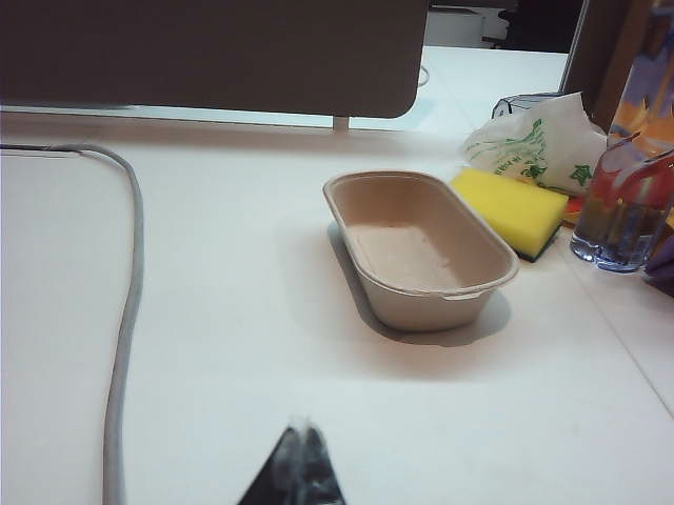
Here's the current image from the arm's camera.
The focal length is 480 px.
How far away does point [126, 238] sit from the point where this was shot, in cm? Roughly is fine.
about 41cm
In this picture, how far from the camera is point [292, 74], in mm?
about 622mm
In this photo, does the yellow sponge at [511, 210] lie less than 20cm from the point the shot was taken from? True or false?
false
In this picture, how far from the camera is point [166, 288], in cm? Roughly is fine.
about 35cm
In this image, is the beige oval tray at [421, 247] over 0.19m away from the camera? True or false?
true
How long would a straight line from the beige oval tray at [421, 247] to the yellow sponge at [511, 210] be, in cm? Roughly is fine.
about 8cm
